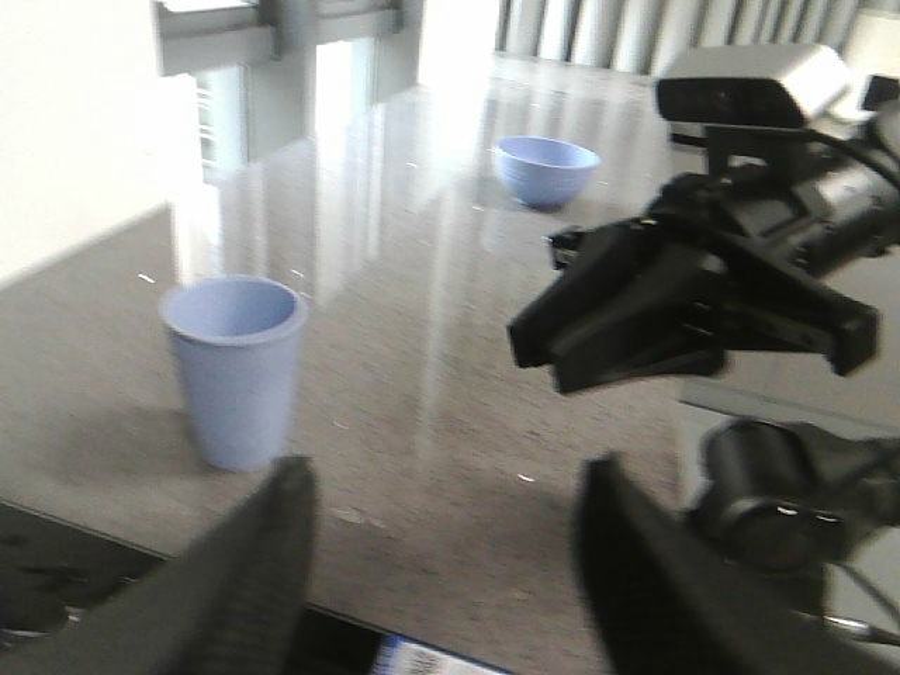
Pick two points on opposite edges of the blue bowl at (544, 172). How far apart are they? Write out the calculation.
Physical size ~ 12.9 cm
Edges: (494, 160), (587, 183)
Size in the image = sqrt((587 - 494)**2 + (183 - 160)**2) = 96 px
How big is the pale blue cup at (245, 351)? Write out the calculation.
Physical size ~ 12.4 cm
Edges: (224, 275), (275, 457)
Size in the image = sqrt((275 - 224)**2 + (457 - 275)**2) = 189 px
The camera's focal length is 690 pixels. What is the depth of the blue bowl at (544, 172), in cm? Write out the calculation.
Distance = focal length * physical size / size in the image = 690 * 12.9 / 96 = 92.7 cm
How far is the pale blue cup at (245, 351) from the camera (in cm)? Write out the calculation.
Distance = focal length * physical size / size in the image = 690 * 12.4 / 189 = 45.3 cm
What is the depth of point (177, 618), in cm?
6.7
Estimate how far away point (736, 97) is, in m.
0.288
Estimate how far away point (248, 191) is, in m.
0.879
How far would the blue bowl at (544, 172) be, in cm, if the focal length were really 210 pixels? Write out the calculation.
Distance = focal length * physical size / size in the image = 210 * 12.9 / 96 = 28.2 cm
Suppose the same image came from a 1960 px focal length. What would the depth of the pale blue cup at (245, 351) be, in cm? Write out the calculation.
Distance = focal length * physical size / size in the image = 1960 * 12.4 / 189 = 128.6 cm
